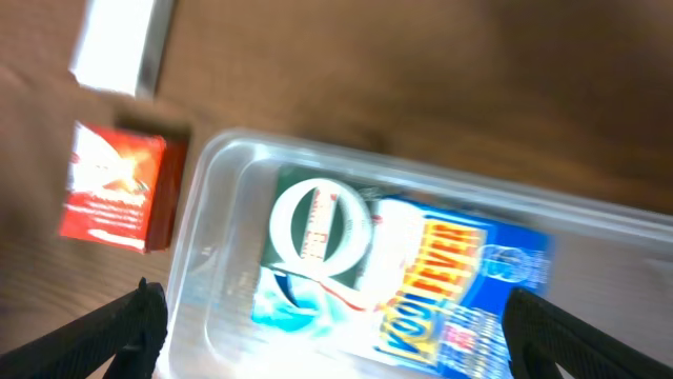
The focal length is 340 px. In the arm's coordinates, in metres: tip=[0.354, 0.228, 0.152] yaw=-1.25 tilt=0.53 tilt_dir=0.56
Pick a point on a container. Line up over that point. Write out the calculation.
Container: at (611, 283)
Where the gripper would land: (358, 262)
Offset right in the picture ≈ 0.169 m
Offset up in the picture ≈ -0.017 m
Picture right, in the arm's axes = (cos(yaw), sin(yaw)) = (cos(-1.25), sin(-1.25)) = (0.315, -0.949)
Picture up, in the arm's axes = (-sin(yaw), cos(yaw)) = (0.949, 0.315)
Move = offset right * picture right + offset up * picture up = 0.169 * (0.315, -0.949) + (-0.017) * (0.949, 0.315) = (0.037, -0.166) m
Goal = tip + move = (0.354, 0.228) + (0.037, -0.166) = (0.391, 0.062) m
Length of the move = sqrt(0.037^2 + (-0.166)^2) = 0.170 m
Lined up to begin with (within 0.02 m)? 0.170 >= 0.02, so no
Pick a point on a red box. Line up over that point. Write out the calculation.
Red box: at (127, 163)
Where the gripper would land: (358, 262)
Offset right in the picture ≈ -0.169 m
Offset up in the picture ≈ 0.063 m
Picture right, in the arm's axes = (cos(yaw), sin(yaw)) = (cos(-1.25), sin(-1.25)) = (0.315, -0.949)
Picture up, in the arm's axes = (-sin(yaw), cos(yaw)) = (0.949, 0.315)
Move = offset right * picture right + offset up * picture up = -0.169 * (0.315, -0.949) + 0.063 * (0.949, 0.315) = (0.007, 0.180) m
Goal = tip + move = (0.354, 0.228) + (0.007, 0.180) = (0.361, 0.408) m
Length of the move = sqrt(0.007^2 + 0.180^2) = 0.180 m
Lined up to begin with (within 0.02 m)? 0.180 >= 0.02, so no
